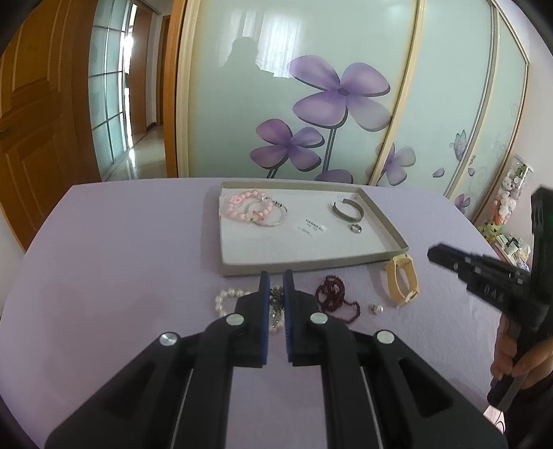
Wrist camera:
Query: In terms of distance from the camera, by what margin does the surface at [217, 93] exceed the surface at [458, 229]? Answer in a sentence.
Result: The surface at [217, 93] is farther by 117mm.
Query: From where this photo was taken, how far away is the surface at [233, 88]? Answer in a sentence.
Result: It's roughly 587mm from the lens.
Query: I need to know: is the surface at [254, 242] nearer the camera than the surface at [358, 213] is? True or false?
Result: true
Query: Would you say the surface at [178, 305] lies more than 120mm from where the camera is? True or false?
Result: true
Query: How far into the scene is the surface at [339, 393], counting from the camera? Answer in a sentence.
Result: The camera is 40mm from the surface at [339, 393].
Query: Give me the direct distance from the surface at [254, 242] to the surface at [358, 213]. Answer in a sentence.
Result: My estimate is 230mm.
